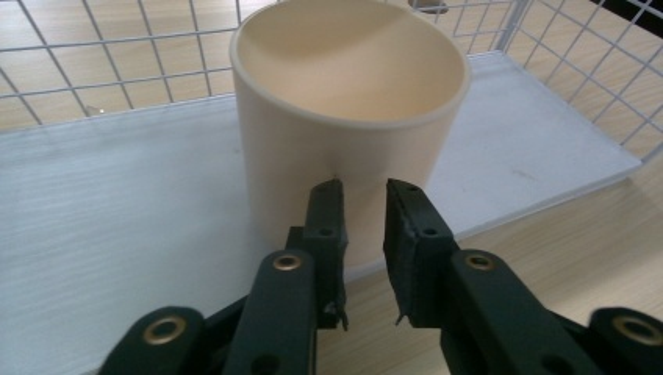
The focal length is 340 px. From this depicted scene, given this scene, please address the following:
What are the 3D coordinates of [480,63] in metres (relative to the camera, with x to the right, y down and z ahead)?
(0.133, -0.111, 0.301)

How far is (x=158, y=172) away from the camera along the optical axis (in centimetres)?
18.8

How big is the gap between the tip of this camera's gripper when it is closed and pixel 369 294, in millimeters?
77

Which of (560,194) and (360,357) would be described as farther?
(560,194)

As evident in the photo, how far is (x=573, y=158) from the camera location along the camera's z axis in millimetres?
231

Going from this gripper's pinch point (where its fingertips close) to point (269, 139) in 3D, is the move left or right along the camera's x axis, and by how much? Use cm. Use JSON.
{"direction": "left", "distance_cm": 3.0}

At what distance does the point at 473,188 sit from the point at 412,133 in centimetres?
12.9

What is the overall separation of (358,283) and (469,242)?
0.073 metres

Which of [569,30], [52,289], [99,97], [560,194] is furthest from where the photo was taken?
[569,30]

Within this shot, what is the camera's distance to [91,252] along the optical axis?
0.512 feet

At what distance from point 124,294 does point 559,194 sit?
243 millimetres

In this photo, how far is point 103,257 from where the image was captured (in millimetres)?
155

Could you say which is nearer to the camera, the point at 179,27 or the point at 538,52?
the point at 179,27

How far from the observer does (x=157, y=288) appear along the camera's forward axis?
149 millimetres

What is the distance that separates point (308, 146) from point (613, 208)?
0.791 ft

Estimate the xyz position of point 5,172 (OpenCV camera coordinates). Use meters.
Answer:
(-0.172, -0.008, 0.178)

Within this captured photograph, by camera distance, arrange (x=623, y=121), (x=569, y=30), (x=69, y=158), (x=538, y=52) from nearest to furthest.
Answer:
(x=69, y=158), (x=623, y=121), (x=538, y=52), (x=569, y=30)

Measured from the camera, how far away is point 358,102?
0.179 metres

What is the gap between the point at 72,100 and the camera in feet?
0.777

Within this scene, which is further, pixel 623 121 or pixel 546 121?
pixel 623 121

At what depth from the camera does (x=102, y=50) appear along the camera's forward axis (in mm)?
281

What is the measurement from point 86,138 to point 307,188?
0.546ft

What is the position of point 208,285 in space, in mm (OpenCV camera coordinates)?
(-55, 44, 152)

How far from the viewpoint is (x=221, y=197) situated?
0.182m

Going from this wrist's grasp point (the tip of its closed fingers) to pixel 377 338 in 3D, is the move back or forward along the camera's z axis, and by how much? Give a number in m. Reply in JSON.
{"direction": "forward", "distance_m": 0.046}

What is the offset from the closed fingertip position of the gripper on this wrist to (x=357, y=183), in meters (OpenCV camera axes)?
(-0.002, -0.009, -0.011)

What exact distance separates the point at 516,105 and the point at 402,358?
0.213m
